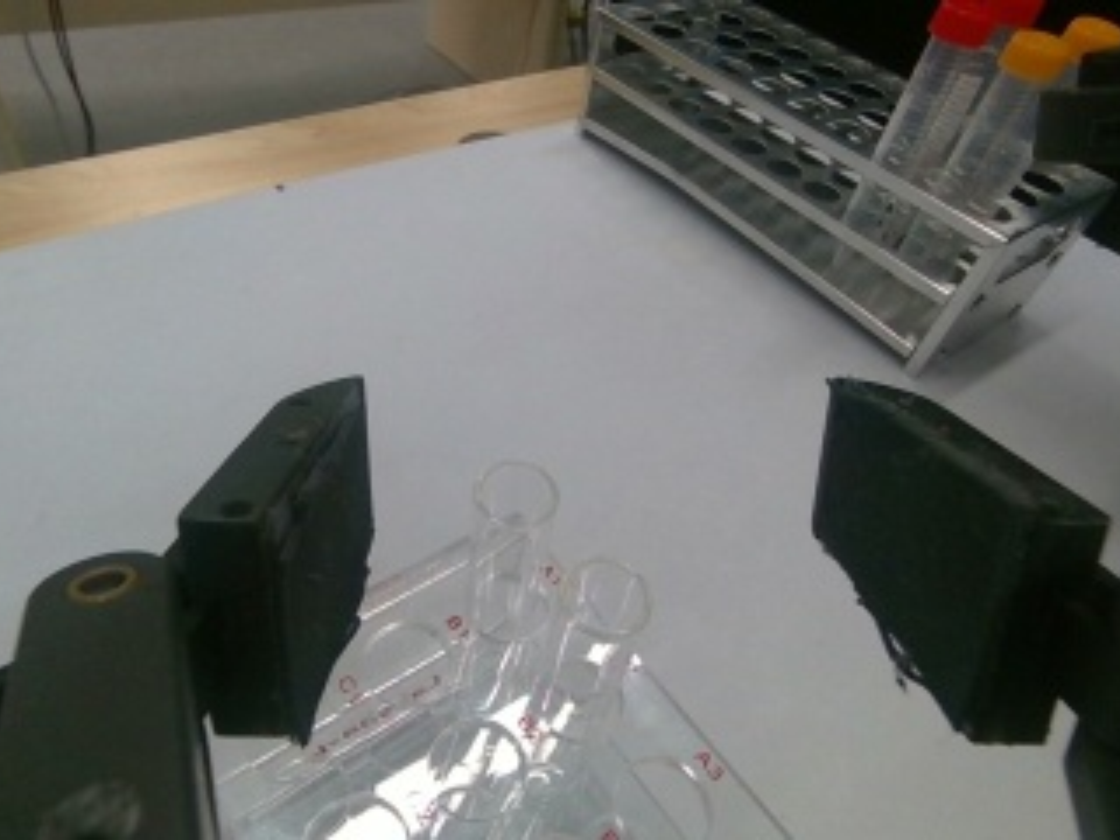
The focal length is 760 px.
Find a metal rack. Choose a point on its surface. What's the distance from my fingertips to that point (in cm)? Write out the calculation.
Where the fingertips would meet: pixel (585, 434), depth: about 11.2 cm
Metal rack: pixel (747, 152), depth: about 38.8 cm
Forward = object depth - fingertip depth = 38.8 - 11.2 = 27.6 cm
Right of the fingertips: about 10.7 cm
Down from the fingertips: about -13.9 cm
Total distance = sqrt(forward^2 + right^2 + down^2) = sqrt(27.6^2 + 10.7^2 + (-13.9)^2) = 32.7 cm
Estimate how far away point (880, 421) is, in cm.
9.2
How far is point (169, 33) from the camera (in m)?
2.131
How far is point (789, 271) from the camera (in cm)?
38.5
